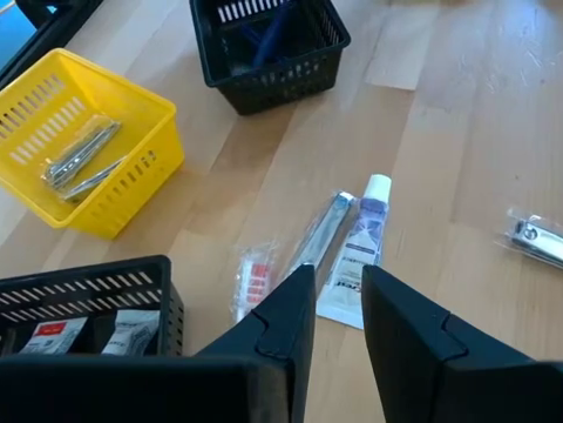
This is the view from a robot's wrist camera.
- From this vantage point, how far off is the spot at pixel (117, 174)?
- Roughly 25.8 centimetres
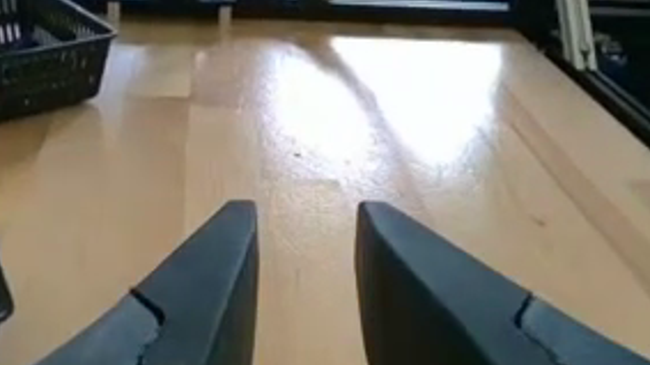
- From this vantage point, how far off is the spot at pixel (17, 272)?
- Roughly 35.4 centimetres
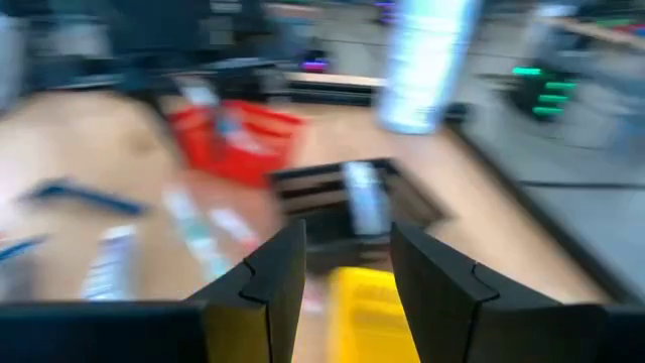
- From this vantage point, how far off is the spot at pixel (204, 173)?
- Roughly 41.1 centimetres
